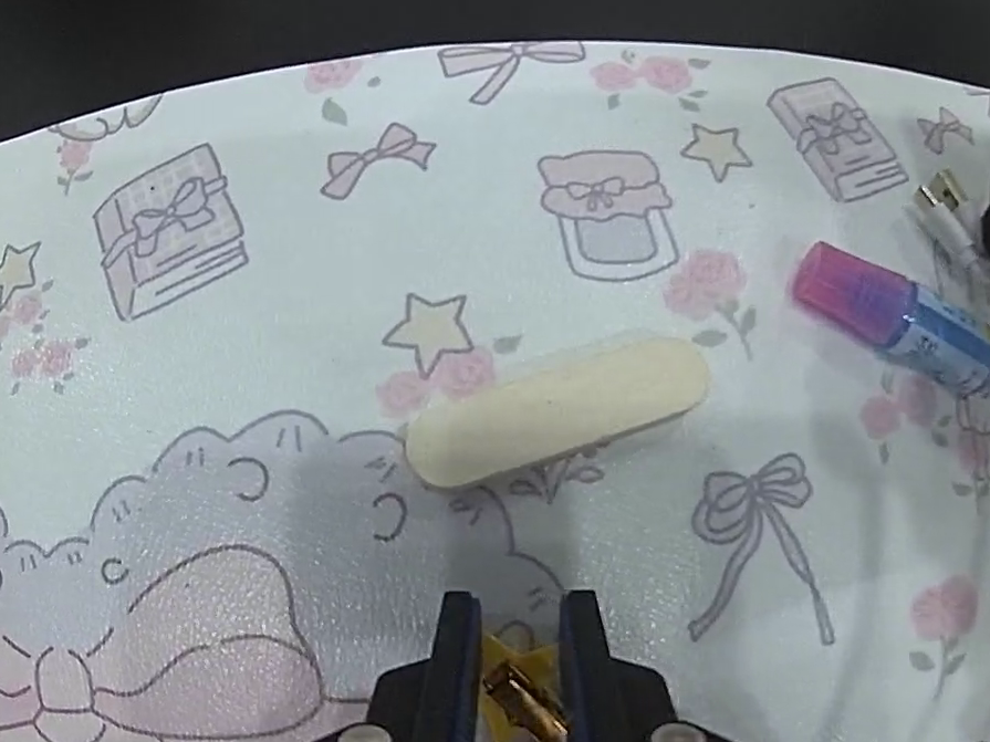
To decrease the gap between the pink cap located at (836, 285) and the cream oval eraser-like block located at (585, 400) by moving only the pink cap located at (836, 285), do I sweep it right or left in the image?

Left

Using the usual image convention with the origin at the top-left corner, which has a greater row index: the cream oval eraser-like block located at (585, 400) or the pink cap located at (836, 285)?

The cream oval eraser-like block

